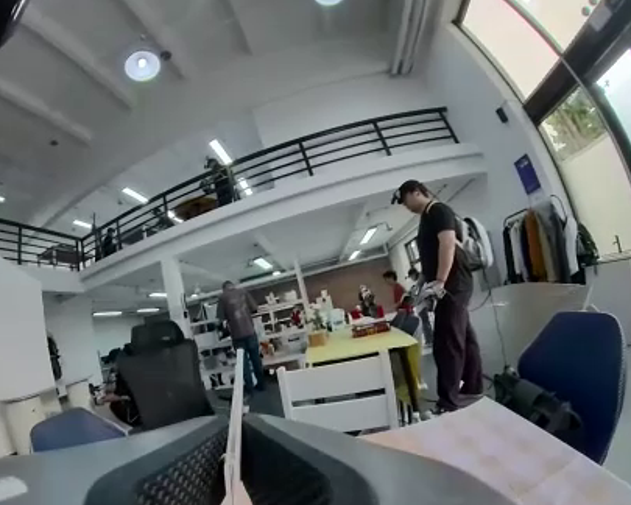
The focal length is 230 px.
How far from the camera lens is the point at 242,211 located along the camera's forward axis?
11.168 ft

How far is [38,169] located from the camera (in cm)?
326.2

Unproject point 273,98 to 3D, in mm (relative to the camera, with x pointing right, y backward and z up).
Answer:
(-629, -4238, 2941)

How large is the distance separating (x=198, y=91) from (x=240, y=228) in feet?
10.67

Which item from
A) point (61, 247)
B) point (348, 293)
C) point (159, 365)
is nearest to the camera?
point (159, 365)

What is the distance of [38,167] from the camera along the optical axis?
323.4 cm

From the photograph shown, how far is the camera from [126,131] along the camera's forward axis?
395.8cm

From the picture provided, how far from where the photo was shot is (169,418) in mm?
901

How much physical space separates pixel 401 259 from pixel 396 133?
391.9 centimetres

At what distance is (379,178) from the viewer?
11.714ft

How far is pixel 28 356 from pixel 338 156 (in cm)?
509.7

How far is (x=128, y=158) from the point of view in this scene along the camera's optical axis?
157.09 inches

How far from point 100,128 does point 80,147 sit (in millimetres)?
672

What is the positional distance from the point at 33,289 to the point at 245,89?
4.88m

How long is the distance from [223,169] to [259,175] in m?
0.67

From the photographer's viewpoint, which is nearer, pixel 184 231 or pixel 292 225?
pixel 184 231

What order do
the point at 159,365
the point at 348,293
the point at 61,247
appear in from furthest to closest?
the point at 348,293 > the point at 61,247 > the point at 159,365

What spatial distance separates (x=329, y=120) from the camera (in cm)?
419.3

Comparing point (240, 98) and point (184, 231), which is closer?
point (184, 231)

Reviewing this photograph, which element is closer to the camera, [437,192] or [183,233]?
[183,233]

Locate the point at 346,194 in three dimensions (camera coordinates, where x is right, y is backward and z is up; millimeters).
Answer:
(456, -3523, 832)

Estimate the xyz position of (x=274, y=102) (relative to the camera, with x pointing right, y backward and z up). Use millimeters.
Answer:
(-624, -4378, 2960)

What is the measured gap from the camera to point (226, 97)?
13.623ft
